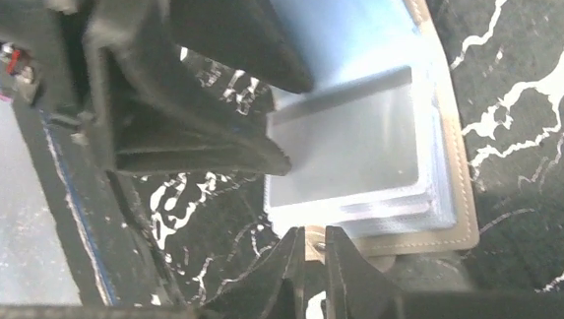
Find the distance between the spot at <230, 57> and the camera.
[1] 0.211 m
[2] 0.311 m
[3] 0.457 m
=> [1] 0.211 m
Camera-to-spot at <148, 221> range?
[1] 0.354 m
[2] 0.896 m
[3] 0.564 m
=> [1] 0.354 m
What's the front-to-back distance from the spot at <511, 125> to the spot at <308, 272>, relative to the camera?
[1] 0.157 m
[2] 0.072 m
=> [2] 0.072 m
please estimate depth for the spot at <156, 0>
[1] 0.119 m
[2] 0.241 m
=> [1] 0.119 m
Tell me the distance from the viewpoint to the spot at <27, 294>.
[1] 0.773 m
[2] 0.544 m
=> [2] 0.544 m
how far between the spot at <308, 272> and the spot at <148, 221>
[1] 0.170 m
[2] 0.238 m
=> [1] 0.170 m
How far is the spot at <44, 145> from me, looking through this camera?
[1] 0.111 m
[2] 0.489 m
[3] 0.233 m
=> [2] 0.489 m
